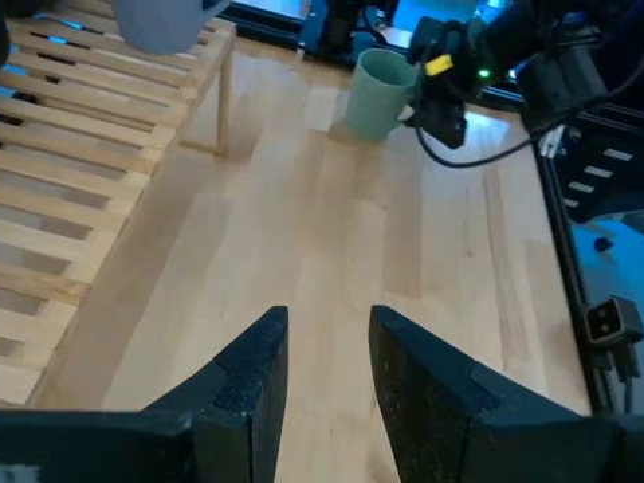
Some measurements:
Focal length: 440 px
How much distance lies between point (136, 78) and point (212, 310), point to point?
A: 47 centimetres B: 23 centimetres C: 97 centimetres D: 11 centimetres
B
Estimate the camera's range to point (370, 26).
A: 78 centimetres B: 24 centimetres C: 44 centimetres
A
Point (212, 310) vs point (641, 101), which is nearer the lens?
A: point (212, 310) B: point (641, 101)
A
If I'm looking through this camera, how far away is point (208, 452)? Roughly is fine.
4 centimetres
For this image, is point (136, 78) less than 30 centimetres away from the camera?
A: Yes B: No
B
